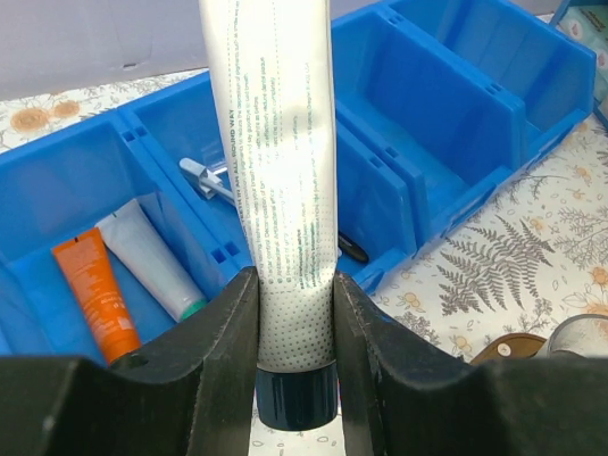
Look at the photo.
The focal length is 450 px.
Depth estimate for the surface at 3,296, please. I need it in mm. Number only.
322
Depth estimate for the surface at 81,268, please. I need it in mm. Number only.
388
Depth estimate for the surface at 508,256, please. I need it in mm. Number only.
466
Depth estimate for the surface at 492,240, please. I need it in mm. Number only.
475
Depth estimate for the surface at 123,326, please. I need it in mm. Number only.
356
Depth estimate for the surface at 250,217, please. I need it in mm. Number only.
132
